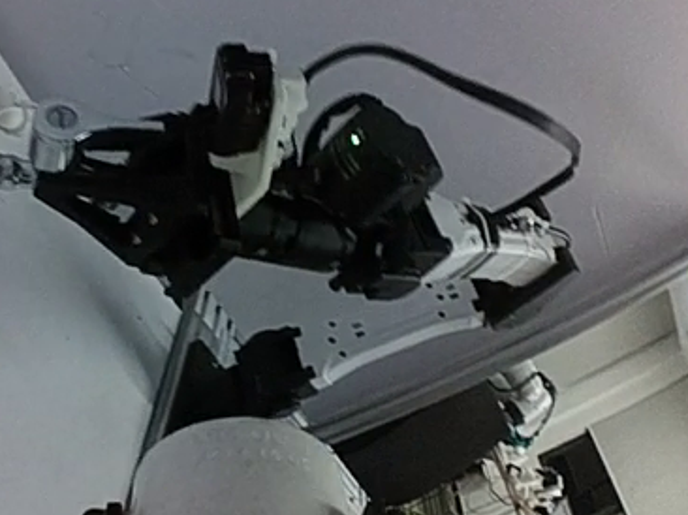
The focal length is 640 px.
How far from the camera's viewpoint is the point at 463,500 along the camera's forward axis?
3.991m

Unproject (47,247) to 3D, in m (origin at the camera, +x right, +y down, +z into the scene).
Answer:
(-0.297, -0.008, 0.596)

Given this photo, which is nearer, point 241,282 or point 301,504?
point 301,504

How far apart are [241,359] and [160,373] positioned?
107 millimetres

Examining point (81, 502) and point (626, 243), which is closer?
point (81, 502)

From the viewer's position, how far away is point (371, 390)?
953 mm

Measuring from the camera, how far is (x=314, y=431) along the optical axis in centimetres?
97.6

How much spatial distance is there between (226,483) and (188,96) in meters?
0.698

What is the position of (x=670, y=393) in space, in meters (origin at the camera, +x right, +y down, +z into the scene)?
(3.180, 1.338, 5.613)

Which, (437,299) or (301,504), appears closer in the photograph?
(301,504)

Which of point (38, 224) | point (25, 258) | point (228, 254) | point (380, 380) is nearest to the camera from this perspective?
point (228, 254)

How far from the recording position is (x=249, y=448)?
95 mm

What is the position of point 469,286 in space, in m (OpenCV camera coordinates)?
(0.127, 0.030, 0.642)

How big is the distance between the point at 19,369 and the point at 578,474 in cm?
609.1

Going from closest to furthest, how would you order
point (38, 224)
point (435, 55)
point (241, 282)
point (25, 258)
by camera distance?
point (25, 258)
point (38, 224)
point (435, 55)
point (241, 282)

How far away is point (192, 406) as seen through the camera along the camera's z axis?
2.269 feet

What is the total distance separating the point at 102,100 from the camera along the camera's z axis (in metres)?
0.720

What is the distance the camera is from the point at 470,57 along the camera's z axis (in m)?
0.725

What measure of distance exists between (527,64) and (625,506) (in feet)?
17.855

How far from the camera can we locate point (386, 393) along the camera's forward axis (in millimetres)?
954

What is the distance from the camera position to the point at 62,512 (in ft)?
1.487

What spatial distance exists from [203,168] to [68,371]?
323 millimetres

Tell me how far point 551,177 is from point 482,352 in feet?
0.908
